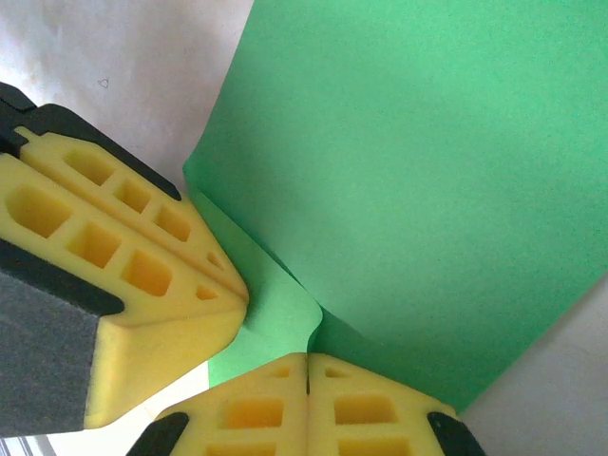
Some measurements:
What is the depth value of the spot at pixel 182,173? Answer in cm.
11.9
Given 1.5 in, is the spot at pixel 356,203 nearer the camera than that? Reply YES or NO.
NO
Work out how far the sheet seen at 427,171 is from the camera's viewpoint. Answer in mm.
76
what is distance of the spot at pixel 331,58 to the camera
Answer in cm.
8.7
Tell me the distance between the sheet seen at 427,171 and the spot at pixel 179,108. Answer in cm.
8.2
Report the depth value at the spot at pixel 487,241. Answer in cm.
7.0
